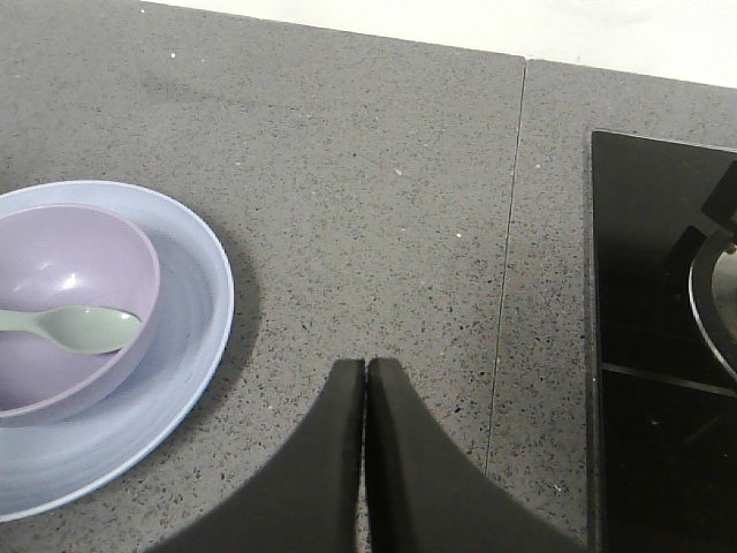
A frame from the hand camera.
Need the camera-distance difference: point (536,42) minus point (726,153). 9.9 cm
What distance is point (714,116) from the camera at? 51.7 cm
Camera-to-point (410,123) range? 50.4 cm
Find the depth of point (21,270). 36.2 cm
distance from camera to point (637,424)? 32.9 cm
